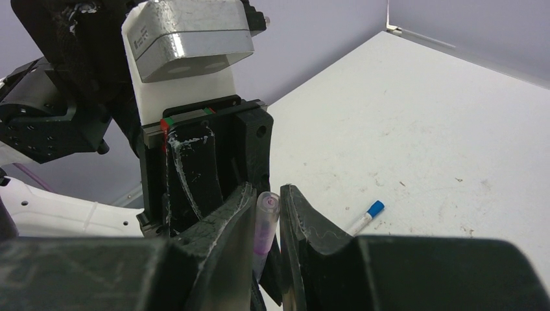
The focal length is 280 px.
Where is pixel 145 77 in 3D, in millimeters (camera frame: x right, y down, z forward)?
(-55, -33, 121)

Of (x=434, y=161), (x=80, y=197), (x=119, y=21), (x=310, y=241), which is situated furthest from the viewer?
(x=80, y=197)

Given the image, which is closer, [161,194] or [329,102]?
[161,194]

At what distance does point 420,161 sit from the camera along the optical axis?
1.745 feet

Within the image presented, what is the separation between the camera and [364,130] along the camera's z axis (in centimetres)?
61.6

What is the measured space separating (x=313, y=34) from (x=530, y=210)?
58.3 centimetres

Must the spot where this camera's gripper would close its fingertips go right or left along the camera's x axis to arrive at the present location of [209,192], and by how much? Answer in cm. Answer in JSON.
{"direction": "left", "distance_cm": 3.2}

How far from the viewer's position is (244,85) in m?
0.714

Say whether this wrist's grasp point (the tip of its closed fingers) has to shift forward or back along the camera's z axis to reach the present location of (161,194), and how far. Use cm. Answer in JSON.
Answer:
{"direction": "forward", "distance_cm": 2.6}

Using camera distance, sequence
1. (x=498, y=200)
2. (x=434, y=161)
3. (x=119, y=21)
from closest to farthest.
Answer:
(x=119, y=21) → (x=498, y=200) → (x=434, y=161)

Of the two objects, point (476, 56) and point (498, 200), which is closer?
point (498, 200)

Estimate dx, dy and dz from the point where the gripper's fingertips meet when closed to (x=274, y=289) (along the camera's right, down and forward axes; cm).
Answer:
(0.4, 6.8, 3.0)

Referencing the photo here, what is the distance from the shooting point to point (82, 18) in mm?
151

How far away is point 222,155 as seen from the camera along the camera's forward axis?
169mm

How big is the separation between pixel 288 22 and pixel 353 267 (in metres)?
0.727

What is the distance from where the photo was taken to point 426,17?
734mm

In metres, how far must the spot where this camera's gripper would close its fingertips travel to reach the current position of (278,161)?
0.485

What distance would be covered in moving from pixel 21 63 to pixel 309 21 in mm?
593

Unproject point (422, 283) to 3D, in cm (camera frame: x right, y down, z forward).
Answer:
(1.6, 1.4, 3.0)

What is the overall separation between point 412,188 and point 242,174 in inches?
16.91

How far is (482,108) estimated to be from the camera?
1.851 ft

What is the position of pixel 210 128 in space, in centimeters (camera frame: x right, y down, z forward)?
(-3.4, -1.5, 15.4)

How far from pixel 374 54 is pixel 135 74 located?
2.494ft

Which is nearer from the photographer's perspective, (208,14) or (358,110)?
(208,14)

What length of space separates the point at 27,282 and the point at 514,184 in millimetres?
600

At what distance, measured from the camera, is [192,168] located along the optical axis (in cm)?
14.3

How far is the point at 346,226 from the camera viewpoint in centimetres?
49.5
